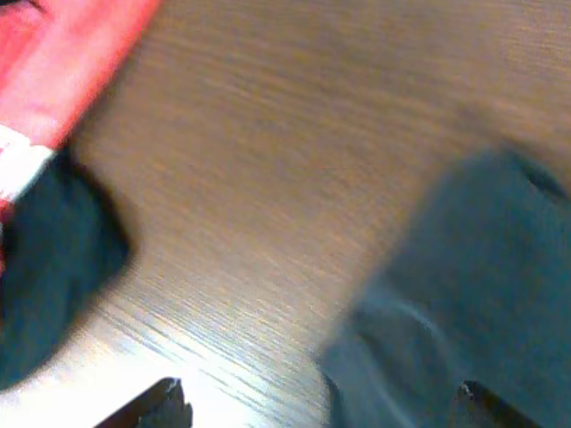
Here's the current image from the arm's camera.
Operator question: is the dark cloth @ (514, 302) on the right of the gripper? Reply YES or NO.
YES

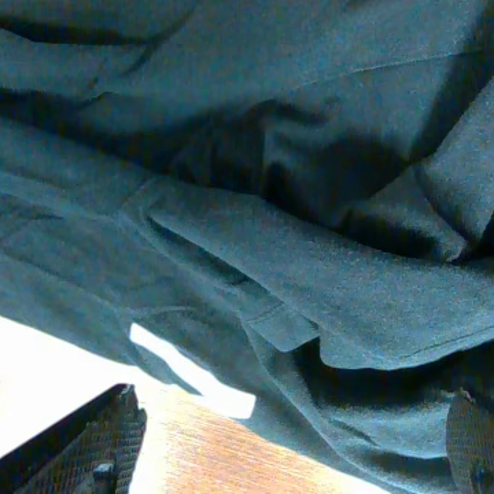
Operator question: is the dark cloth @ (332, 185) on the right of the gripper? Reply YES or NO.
YES

